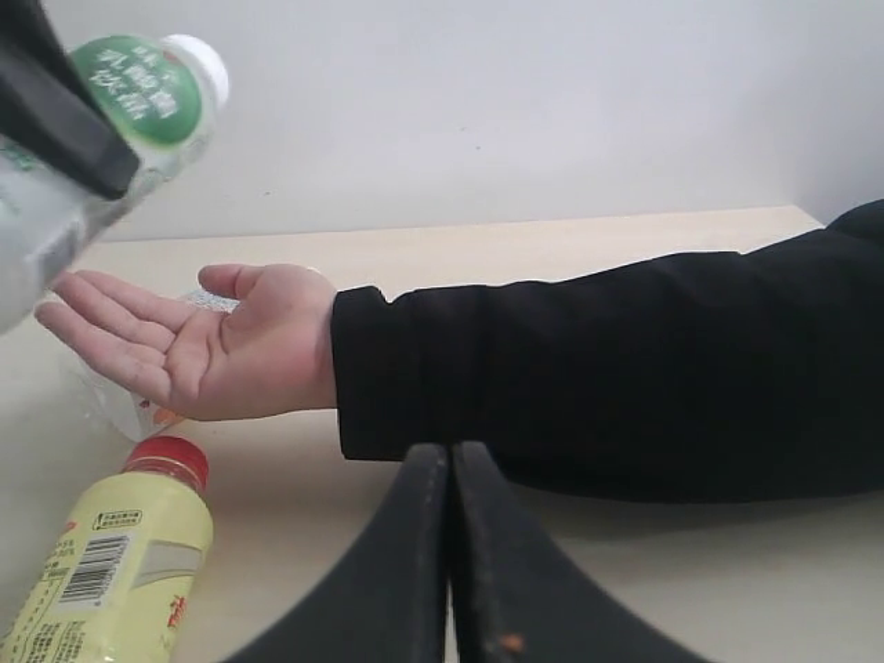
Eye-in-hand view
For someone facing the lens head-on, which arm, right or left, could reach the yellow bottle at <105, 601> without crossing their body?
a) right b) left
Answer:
a) right
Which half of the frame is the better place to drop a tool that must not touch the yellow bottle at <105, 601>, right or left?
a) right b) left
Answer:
a) right
